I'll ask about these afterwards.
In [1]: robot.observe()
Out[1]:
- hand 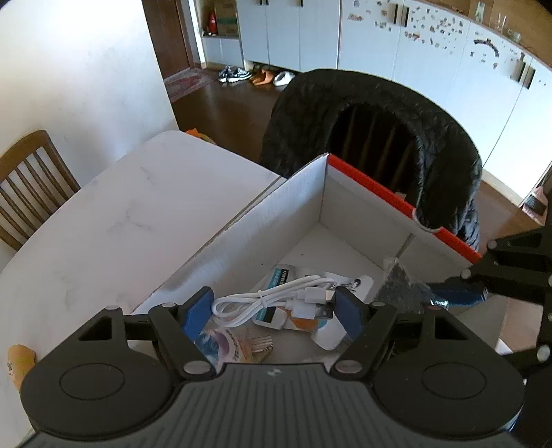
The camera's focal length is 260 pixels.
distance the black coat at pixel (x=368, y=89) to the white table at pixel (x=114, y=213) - 52 centimetres
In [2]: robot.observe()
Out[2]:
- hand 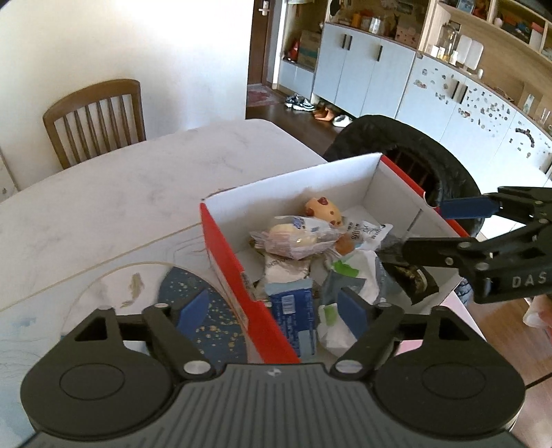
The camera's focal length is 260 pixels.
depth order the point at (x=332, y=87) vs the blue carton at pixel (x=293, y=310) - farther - the point at (x=332, y=87)
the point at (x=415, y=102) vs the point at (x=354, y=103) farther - the point at (x=354, y=103)
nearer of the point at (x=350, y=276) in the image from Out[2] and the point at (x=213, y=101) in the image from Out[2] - the point at (x=350, y=276) in the image from Out[2]
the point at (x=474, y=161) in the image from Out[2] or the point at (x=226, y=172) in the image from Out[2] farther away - the point at (x=474, y=161) in the image from Out[2]
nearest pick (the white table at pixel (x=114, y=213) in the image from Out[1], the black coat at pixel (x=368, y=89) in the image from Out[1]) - the white table
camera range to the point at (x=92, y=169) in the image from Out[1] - 90 centimetres
